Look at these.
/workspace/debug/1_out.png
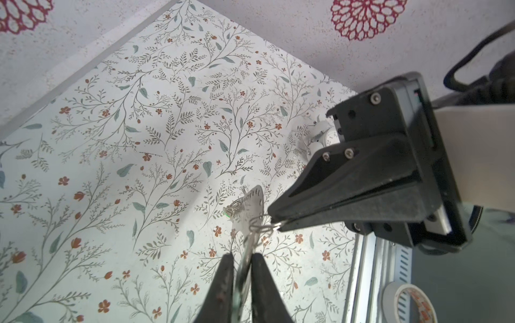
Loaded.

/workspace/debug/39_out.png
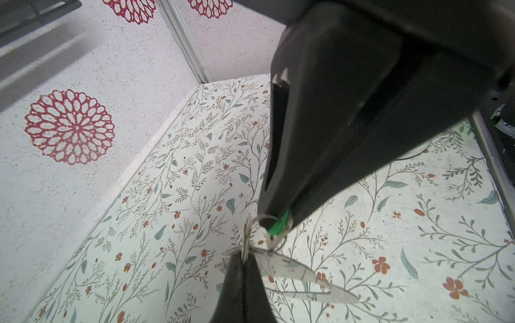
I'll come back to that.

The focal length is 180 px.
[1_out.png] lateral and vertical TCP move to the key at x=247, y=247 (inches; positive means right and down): (0.1, -0.4)
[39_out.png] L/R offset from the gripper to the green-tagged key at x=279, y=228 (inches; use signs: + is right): 0.7
